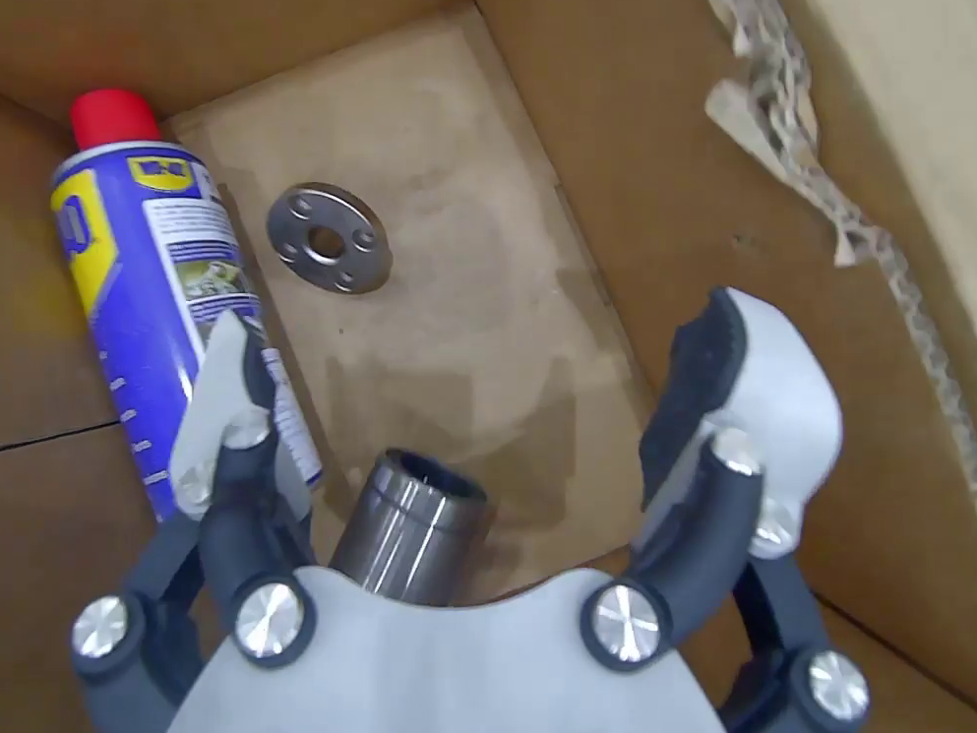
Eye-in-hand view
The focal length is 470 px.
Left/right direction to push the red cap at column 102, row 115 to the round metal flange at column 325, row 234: right.
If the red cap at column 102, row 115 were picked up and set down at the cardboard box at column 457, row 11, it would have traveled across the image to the right.
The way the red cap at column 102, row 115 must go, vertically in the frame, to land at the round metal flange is down.
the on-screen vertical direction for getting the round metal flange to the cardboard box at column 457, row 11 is up
